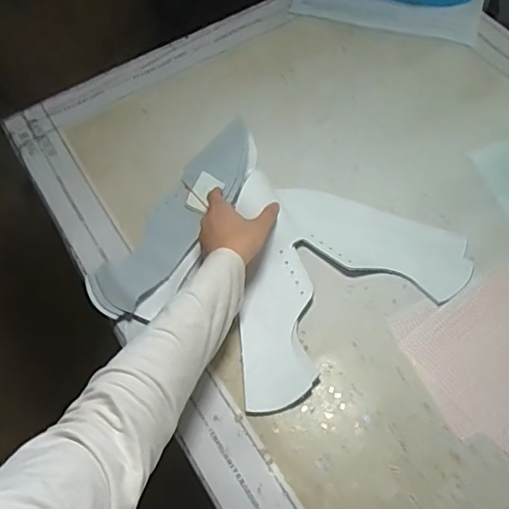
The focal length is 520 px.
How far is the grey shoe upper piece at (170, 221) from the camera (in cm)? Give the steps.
Opposite edges: (253, 143), (101, 313)
Physical size: about 28.1 cm
Size in pixels = sqrt((253 - 101)^2 + (313 - 143)^2) = 228 px
Distance = focal length * physical size / size in pixels = 520 * 28.1 / 228 = 64.1 cm
